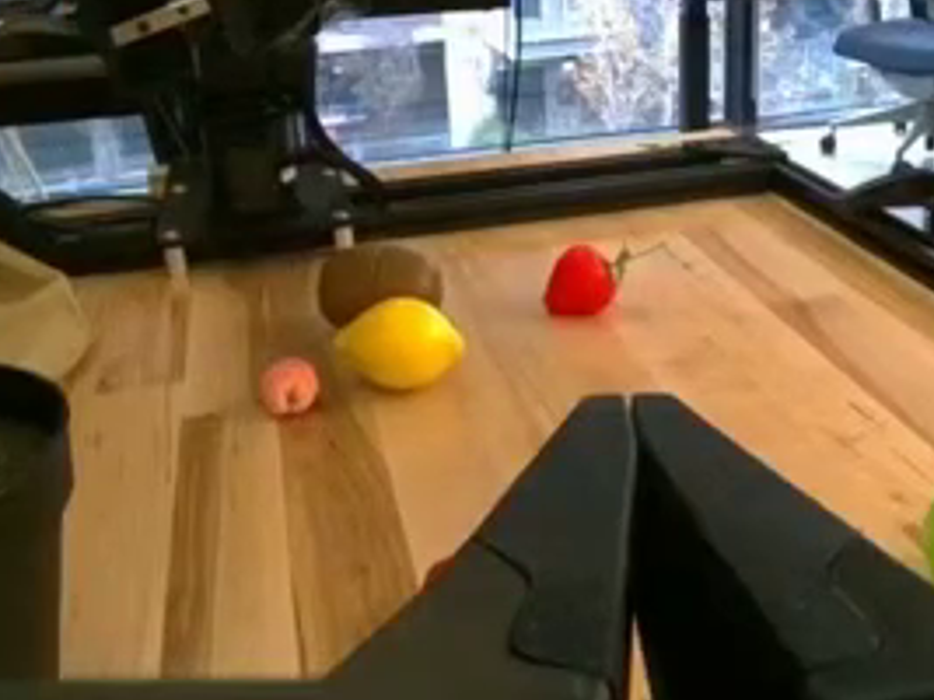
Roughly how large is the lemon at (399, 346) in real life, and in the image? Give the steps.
Actual span ≈ 4.5 cm
Edge pixels: (363, 375), (440, 314)
Span in pixels = sqrt((440 - 363)^2 + (375 - 314)^2) = 98 px
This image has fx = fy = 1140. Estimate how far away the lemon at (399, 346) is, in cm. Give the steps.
Distance = focal length * actual span / span in pixels = 1140 * 4.5 / 98 = 52.3 cm
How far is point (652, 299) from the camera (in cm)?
64.0
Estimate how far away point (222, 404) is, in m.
0.537
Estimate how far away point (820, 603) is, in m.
0.065
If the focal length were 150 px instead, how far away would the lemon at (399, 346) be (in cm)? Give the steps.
Distance = focal length * actual span / span in pixels = 150 * 4.5 / 98 = 6.9 cm
